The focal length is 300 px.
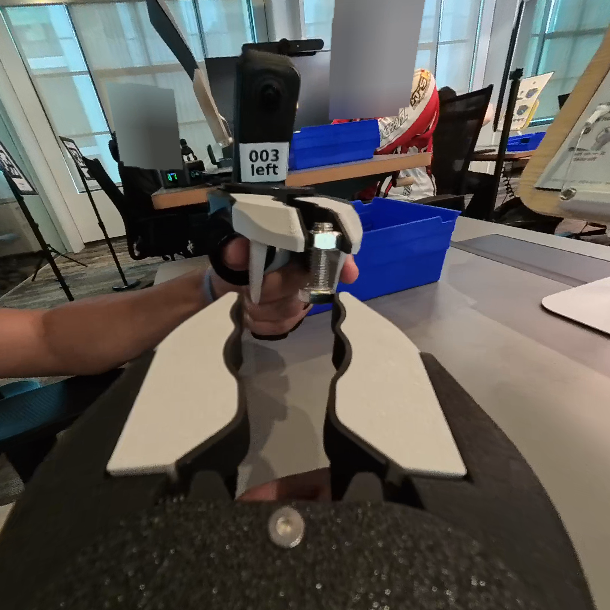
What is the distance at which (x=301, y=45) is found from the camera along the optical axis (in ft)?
10.971

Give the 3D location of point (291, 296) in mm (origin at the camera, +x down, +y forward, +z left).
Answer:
(-6, 226, 10)

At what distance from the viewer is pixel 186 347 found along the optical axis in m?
0.090

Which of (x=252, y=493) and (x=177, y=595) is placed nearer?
(x=177, y=595)

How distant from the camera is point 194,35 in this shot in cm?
404.1

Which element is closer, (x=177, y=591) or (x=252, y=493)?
(x=177, y=591)

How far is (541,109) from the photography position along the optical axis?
484.5cm

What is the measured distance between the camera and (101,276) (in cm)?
309.7

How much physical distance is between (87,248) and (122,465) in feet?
18.163

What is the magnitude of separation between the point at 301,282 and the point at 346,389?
0.147 m

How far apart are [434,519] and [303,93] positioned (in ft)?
14.295

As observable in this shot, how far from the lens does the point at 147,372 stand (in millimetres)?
81

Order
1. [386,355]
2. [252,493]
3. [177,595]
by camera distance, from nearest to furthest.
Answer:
[177,595]
[386,355]
[252,493]

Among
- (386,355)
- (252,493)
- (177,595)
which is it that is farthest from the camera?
(252,493)

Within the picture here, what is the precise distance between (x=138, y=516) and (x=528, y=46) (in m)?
7.491

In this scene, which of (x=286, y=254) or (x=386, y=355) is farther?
(x=286, y=254)

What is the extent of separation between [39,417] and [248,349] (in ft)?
0.869

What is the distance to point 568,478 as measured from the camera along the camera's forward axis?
0.198 meters

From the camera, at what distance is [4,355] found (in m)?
0.308

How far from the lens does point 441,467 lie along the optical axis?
0.062 meters

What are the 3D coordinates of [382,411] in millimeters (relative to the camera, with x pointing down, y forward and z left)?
(26, 74, -19)

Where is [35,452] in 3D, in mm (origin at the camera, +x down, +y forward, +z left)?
(194, 369, 354)

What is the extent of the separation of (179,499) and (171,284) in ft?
0.998
